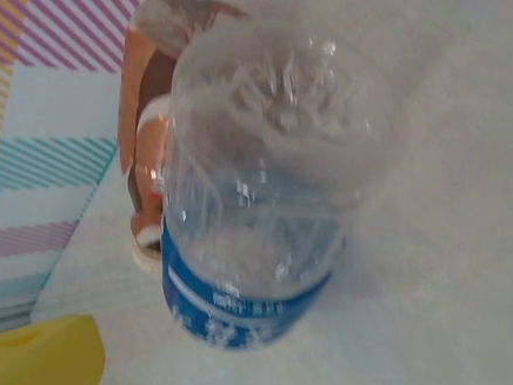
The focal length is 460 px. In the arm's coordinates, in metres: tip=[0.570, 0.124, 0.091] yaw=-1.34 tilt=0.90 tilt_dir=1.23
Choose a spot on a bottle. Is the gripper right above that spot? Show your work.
Bottle: at (282, 131)
Where the gripper would land: (500, 270)
Offset right in the image ≈ -0.044 m
Offset up in the image ≈ 0.043 m
Image right, in the arm's axes = (cos(yaw), sin(yaw)) = (cos(-1.34), sin(-1.34)) = (0.229, -0.973)
Image up, in the arm's axes = (-sin(yaw), cos(yaw)) = (0.973, 0.229)
Move = offset right × image right + offset up × image up = -0.044 × (0.229, -0.973) + 0.043 × (0.973, 0.229) = (0.032, 0.053) m
Goal = tip + move = (0.570, 0.124) + (0.032, 0.053) = (0.602, 0.177) m
Distance to move = √(0.032² + 0.053²) = 0.062 m
Lined up (within 0.02 m)? 0.062 ≥ 0.02, so no
